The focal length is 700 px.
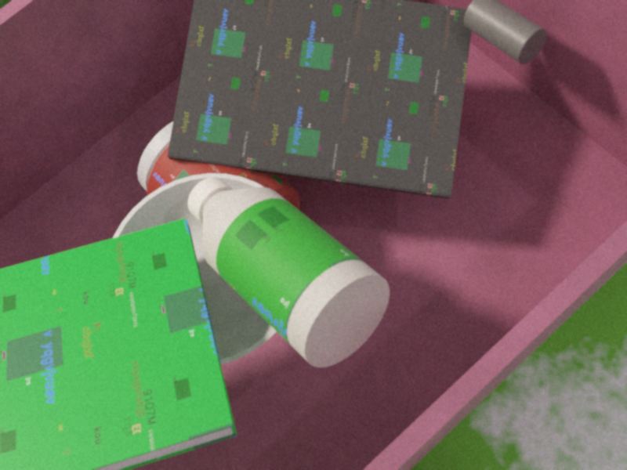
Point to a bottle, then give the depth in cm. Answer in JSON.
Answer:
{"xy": [289, 270], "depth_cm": 37.7}

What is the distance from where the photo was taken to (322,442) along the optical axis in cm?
52.0

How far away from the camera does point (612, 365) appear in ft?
1.692

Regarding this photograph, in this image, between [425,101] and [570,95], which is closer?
[425,101]

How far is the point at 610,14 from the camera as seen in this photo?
45.7 centimetres

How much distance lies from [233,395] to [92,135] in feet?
0.870

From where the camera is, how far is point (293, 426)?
52.7 cm

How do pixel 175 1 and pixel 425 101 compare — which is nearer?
pixel 425 101

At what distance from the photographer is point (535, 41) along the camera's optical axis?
0.479 metres

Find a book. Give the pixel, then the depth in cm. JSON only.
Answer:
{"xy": [325, 91], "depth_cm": 51.3}

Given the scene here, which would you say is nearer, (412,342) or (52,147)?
(412,342)

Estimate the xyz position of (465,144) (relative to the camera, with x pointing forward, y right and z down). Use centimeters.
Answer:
(58.9, 12.8, -7.6)

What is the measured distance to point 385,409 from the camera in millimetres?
523

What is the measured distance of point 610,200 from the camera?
1.824 ft

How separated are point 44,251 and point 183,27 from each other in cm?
22.7

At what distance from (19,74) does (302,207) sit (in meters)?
0.240

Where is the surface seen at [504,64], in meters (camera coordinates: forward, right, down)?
(0.603, 0.164, -0.146)

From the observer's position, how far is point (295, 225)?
1.309 ft

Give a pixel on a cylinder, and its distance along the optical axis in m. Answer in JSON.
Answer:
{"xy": [505, 29], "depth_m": 0.480}

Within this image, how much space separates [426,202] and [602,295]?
152 mm
